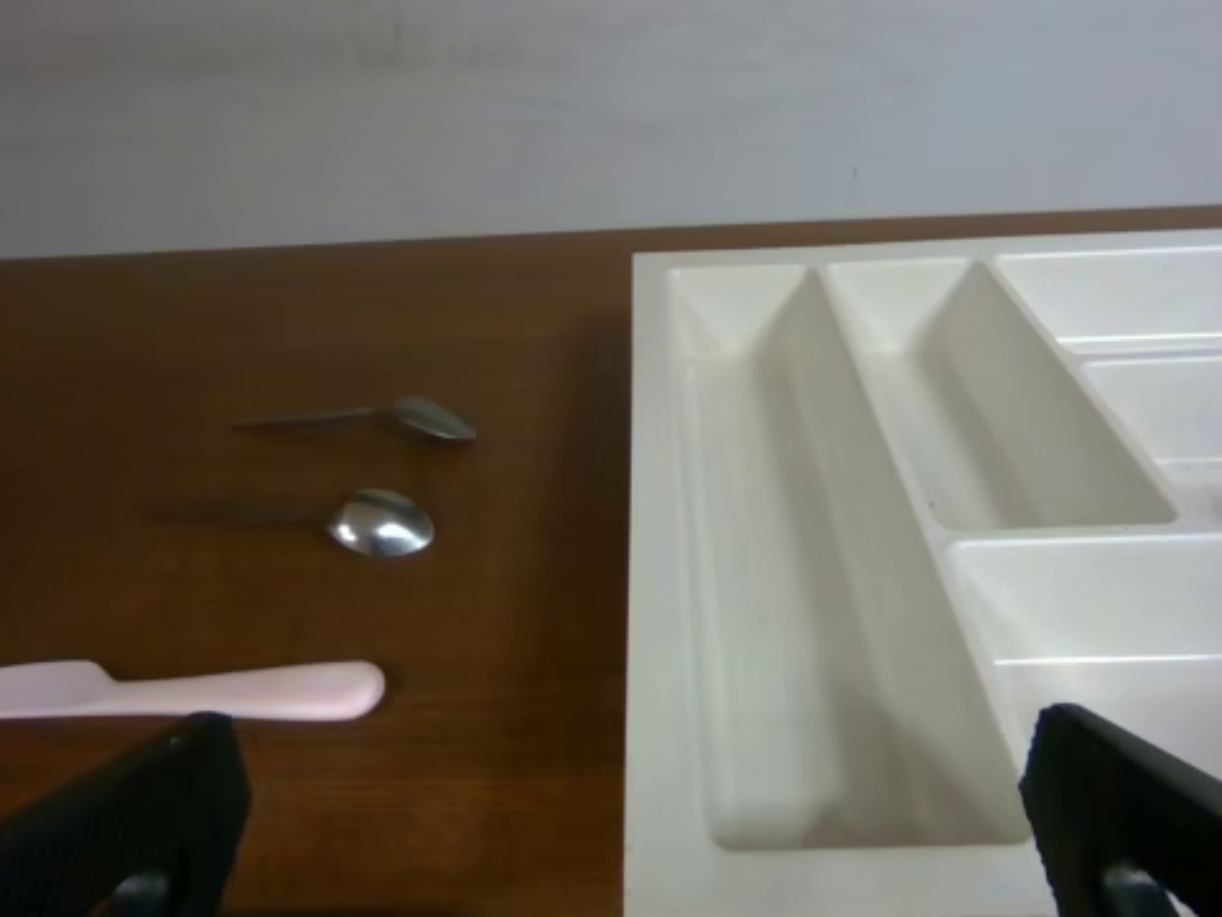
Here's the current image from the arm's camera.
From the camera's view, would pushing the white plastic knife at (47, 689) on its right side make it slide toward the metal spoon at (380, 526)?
no

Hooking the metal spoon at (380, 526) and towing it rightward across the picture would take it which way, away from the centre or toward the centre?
toward the centre

